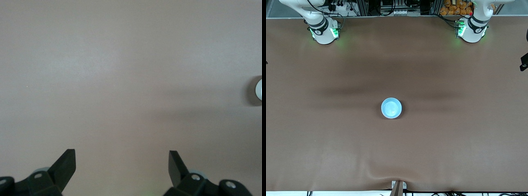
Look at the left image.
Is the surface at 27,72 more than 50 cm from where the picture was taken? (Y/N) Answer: Y
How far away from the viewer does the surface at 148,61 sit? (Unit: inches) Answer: Roughly 23.9 in
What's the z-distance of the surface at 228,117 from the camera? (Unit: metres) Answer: Roughly 0.632 m
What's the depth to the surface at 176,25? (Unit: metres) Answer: Roughly 0.589 m
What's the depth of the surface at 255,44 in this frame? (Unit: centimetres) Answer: Roughly 59.4 cm
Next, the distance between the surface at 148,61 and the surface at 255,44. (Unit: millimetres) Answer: Roughly 407 mm
